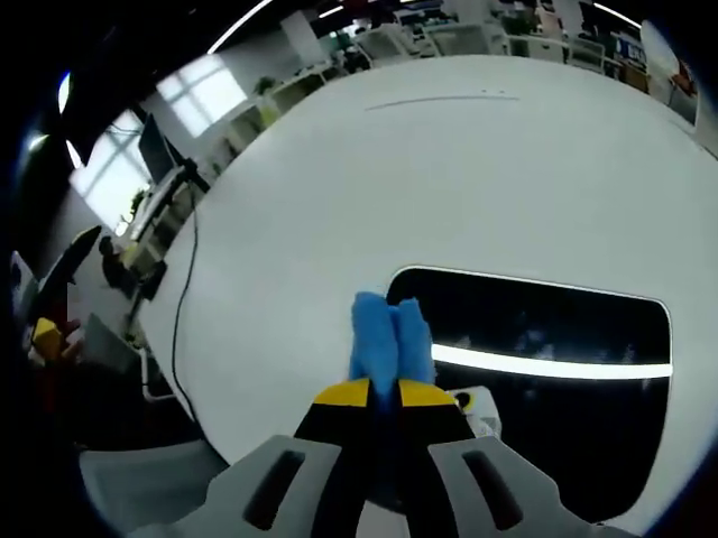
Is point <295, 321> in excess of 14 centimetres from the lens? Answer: Yes.
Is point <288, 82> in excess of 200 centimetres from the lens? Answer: Yes.
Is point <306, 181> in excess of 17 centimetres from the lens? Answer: Yes.
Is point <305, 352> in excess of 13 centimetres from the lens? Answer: Yes.
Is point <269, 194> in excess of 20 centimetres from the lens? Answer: Yes.
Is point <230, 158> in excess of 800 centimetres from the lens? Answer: No.
